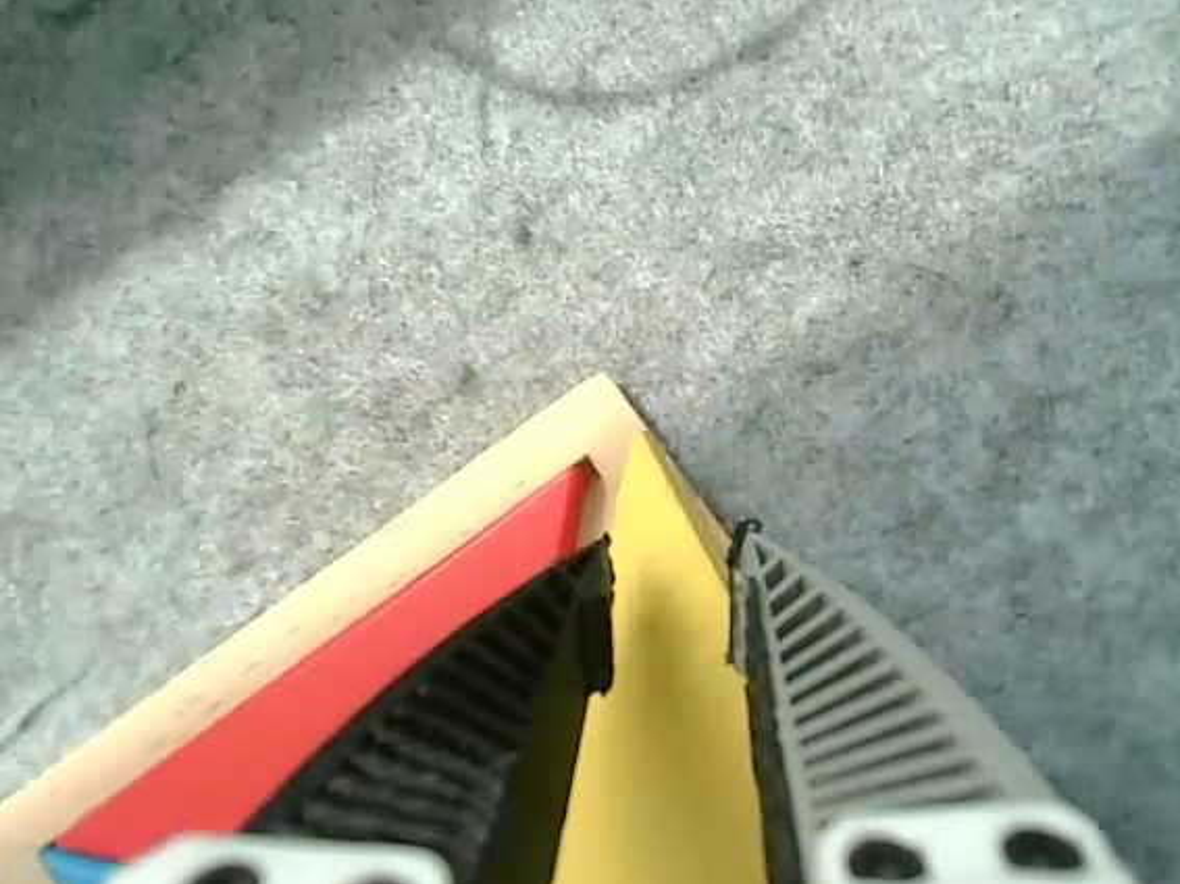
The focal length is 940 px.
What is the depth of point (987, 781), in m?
0.081
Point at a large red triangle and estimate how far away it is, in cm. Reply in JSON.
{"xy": [215, 783], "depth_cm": 13.8}
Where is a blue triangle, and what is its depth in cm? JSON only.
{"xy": [80, 876], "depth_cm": 13.9}
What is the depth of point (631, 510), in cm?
13.9
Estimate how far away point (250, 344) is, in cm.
15.7
